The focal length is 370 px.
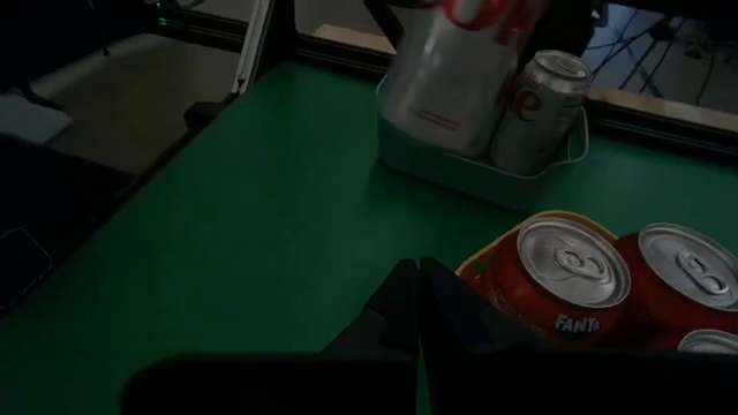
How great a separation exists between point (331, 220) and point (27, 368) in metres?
0.23

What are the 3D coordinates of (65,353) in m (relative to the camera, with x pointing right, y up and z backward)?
(-0.196, -0.092, -0.237)

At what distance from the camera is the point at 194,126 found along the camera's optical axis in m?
0.44

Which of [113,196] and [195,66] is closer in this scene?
[113,196]

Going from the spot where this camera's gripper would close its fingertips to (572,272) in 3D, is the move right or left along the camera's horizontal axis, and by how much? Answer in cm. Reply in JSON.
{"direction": "right", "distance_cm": 8.2}

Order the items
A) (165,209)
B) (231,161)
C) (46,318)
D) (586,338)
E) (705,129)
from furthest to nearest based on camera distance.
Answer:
(705,129) > (231,161) > (165,209) > (46,318) > (586,338)

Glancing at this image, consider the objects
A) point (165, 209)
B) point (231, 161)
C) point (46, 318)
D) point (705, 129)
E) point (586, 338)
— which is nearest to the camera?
point (586, 338)

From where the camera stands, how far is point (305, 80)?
1.735 ft

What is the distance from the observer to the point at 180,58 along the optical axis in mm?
596

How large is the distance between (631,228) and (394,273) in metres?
0.40

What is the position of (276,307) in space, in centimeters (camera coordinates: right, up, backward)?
(-7.1, -7.2, -27.8)

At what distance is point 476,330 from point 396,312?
0.01 metres

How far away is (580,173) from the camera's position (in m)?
0.45

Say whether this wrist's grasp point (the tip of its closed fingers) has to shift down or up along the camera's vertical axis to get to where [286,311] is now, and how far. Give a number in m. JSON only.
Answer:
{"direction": "down", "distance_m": 0.057}

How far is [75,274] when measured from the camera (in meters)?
0.28

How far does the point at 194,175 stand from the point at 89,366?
0.612 feet

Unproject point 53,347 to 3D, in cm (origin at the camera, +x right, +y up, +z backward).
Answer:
(-20.5, -8.9, -23.9)

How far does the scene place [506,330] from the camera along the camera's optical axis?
64 mm

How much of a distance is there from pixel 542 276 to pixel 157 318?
0.818 ft

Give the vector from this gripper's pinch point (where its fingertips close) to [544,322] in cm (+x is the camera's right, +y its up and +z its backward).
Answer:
(6.7, -3.2, -5.8)

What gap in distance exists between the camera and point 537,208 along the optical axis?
396 mm

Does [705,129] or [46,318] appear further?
[705,129]

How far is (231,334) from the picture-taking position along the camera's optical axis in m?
0.26

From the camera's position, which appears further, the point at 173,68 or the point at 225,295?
the point at 173,68

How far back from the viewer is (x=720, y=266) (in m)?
0.19

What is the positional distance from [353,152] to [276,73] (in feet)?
0.67

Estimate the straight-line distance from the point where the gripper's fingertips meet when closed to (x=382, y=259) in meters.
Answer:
0.21
